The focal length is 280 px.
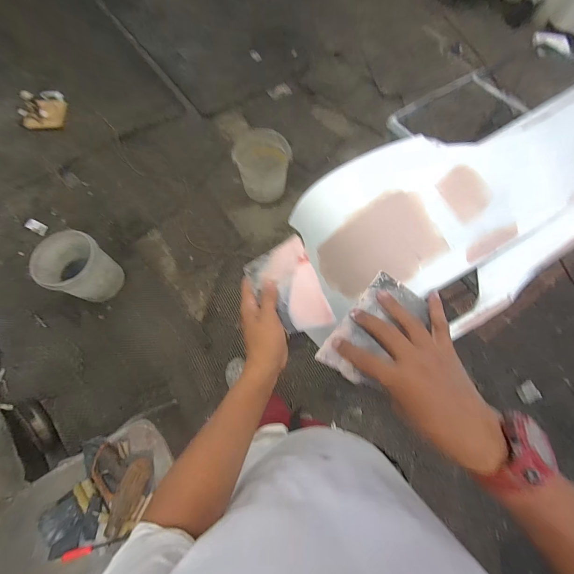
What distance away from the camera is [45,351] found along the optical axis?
4.802 feet

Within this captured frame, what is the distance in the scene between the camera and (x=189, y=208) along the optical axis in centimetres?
178.1

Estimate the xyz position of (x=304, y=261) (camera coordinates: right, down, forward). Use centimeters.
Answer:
(2.7, -4.1, 43.4)

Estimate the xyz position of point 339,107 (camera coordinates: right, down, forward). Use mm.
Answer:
(397, -1353, 2096)

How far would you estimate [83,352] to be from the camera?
1.457 meters

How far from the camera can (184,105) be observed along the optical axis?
2.003 m

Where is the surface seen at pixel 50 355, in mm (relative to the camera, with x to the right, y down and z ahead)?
(-1244, 362, 1459)

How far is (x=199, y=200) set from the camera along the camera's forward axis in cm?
179.9

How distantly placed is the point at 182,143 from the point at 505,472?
88.32 inches

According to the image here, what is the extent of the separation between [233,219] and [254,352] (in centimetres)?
150.9

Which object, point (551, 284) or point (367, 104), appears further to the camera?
point (367, 104)

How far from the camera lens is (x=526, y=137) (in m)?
0.656

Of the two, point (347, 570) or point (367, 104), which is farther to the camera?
point (367, 104)

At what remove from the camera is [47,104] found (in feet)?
6.332

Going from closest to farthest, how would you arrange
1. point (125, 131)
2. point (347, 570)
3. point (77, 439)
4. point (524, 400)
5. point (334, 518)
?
point (347, 570) < point (334, 518) < point (77, 439) < point (524, 400) < point (125, 131)

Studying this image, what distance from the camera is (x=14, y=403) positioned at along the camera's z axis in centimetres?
133.8

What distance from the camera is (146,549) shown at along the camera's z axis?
0.275m

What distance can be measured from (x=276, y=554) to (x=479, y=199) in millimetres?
664

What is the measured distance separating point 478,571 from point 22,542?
1.205 metres

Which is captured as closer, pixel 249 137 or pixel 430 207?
pixel 430 207

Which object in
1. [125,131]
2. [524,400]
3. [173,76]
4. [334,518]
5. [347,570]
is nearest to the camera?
[347,570]

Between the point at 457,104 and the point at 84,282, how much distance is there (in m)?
2.388

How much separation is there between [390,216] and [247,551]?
60.7cm
